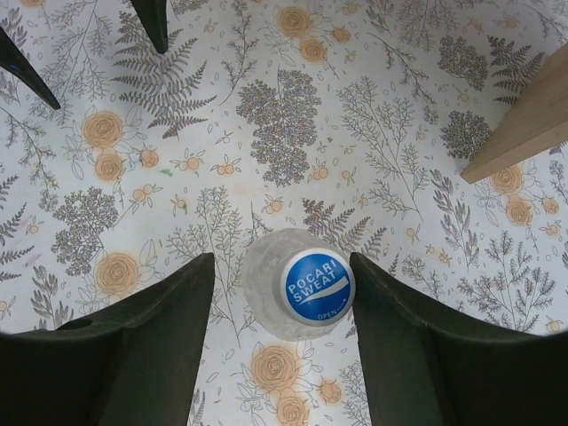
Query: What's the camera's distance to pixel (226, 135)? A rough figure will do. Spell it out.
Result: Thirty-six centimetres
Query: What's the distance from my viewpoint to pixel (181, 90)? A rough figure will do. Spell it out.
Result: Thirty-six centimetres
Query: What's the length of the vector from pixel (44, 145) to pixel (241, 280)? A rough figure will do. Spell it out.
Result: Twenty-four centimetres
Query: Judging by depth only, is pixel (178, 366) nearer to the viewer than pixel (44, 145)?
Result: Yes
